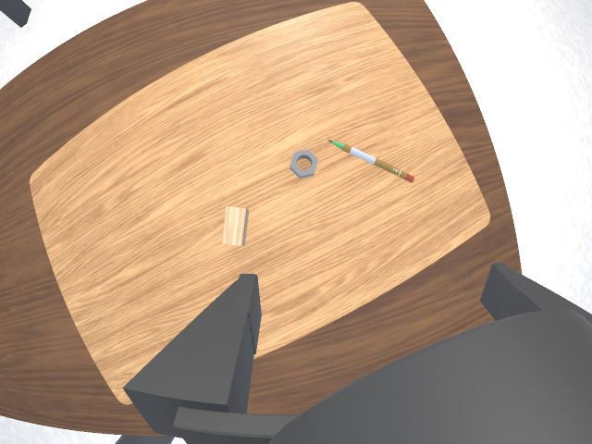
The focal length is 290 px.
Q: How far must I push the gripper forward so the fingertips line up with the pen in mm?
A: Something like 284 millimeters.
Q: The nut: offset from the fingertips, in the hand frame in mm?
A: 20 millimeters to the left, 5 millimeters up and 280 millimeters forward, gripper frame.
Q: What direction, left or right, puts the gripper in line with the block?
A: Going by the photo, left.
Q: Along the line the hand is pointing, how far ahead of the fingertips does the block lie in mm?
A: Roughly 226 millimeters ahead of the tips.
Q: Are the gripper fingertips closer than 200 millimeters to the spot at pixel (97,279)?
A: nope
